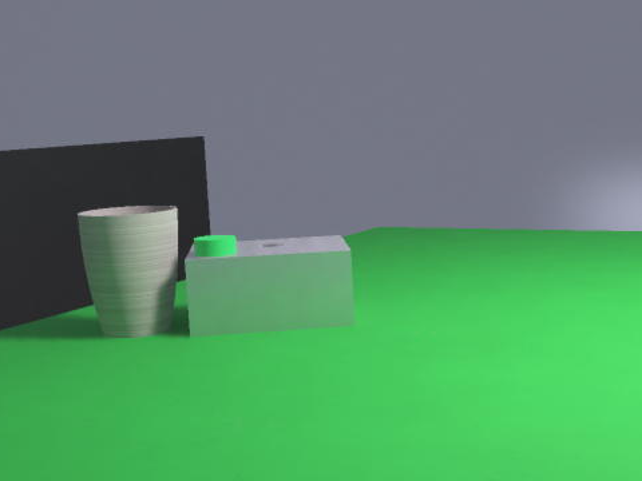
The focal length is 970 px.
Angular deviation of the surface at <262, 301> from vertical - 0°
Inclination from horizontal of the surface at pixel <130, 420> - 0°
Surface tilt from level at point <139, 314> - 79°
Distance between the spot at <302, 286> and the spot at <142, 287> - 0.122m
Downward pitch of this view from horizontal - 7°
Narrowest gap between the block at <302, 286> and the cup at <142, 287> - 0.008m
